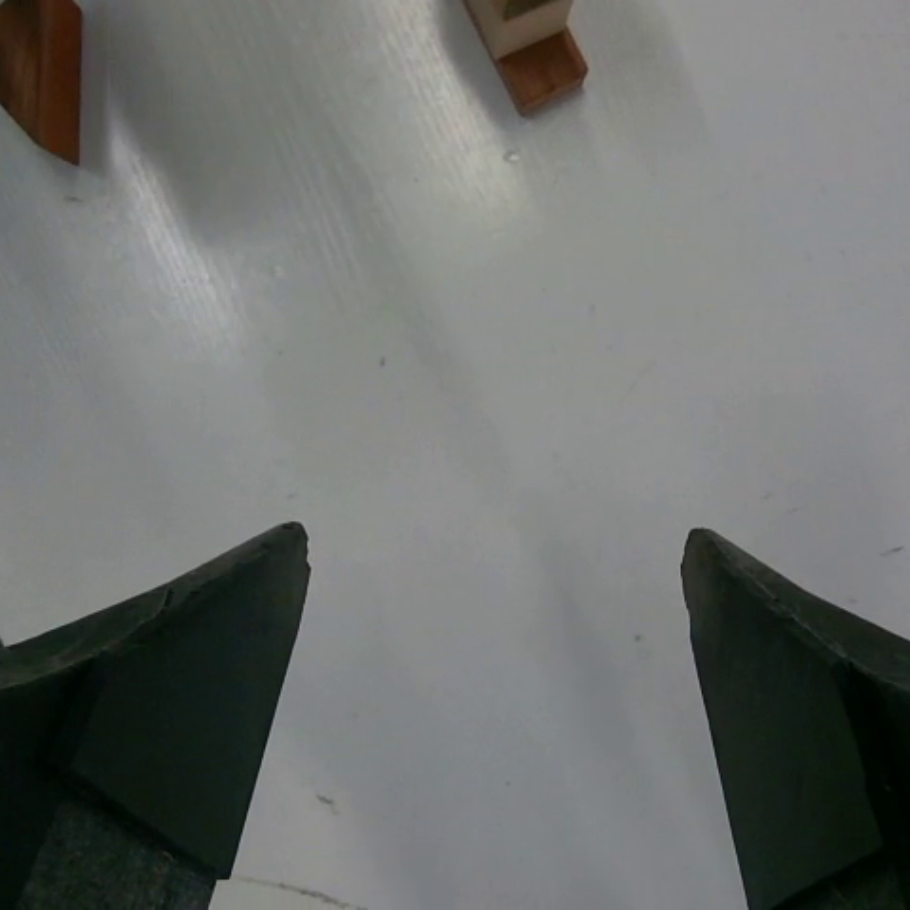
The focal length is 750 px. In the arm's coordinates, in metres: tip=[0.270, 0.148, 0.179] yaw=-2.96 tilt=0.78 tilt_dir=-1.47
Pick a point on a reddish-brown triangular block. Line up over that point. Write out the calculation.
Reddish-brown triangular block: pixel (21, 52)
Where the gripper would land: (480, 457)
Error right in the image ≈ -0.162 m
Error up in the image ≈ 0.148 m
Image right, in the arm's axes = (cos(yaw), sin(yaw)) = (cos(-2.96), sin(-2.96)) = (-0.984, -0.181)
Image up, in the arm's axes = (-sin(yaw), cos(yaw)) = (0.181, -0.984)
Move = error right × image right + error up × image up = -0.162 × (-0.984, -0.181) + 0.148 × (0.181, -0.984) = (0.186, -0.116) m
Goal = tip + move = (0.270, 0.148) + (0.186, -0.116) = (0.456, 0.032) m
Length of the move = √(0.186² + (-0.116)²) = 0.219 m
Lined up to begin with (within 0.02 m)? 0.219 ≥ 0.02, so no
